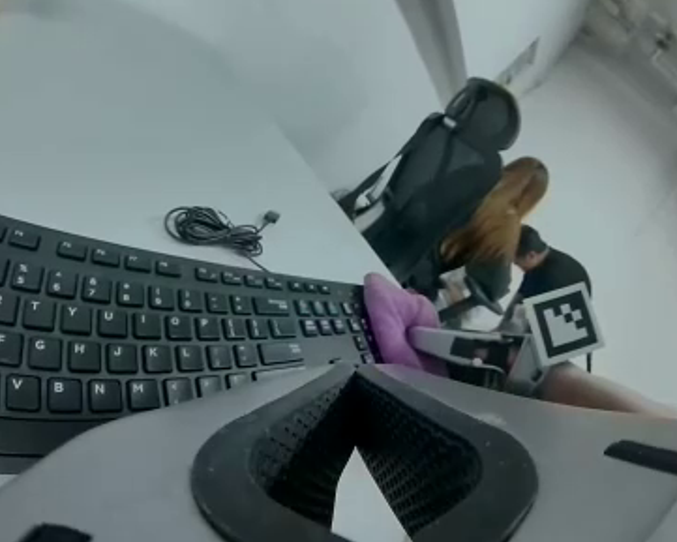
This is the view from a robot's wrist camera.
Distance from the cloth at [398, 312] to the surface at [593, 135]? Report lengths in centimetres. -> 302.2
Distance from the surface at [486, 224] to the surface at [436, 227]? Report lengths in centimetres. -> 23.4
Distance from the surface at [482, 254] to the surface at [169, 346]? Report lengths in centimetres. -> 103.3
Distance from the surface at [353, 30] to the surface at [147, 113]? Report lengths in centimetres. -> 96.5
Which sits in front relative to the camera, the surface at [486, 224] or the cloth at [398, 312]? -> cloth at [398, 312]
Say whether the surface at [593, 135] is located less than 100 cm from the camera that shot this. -> Nope.
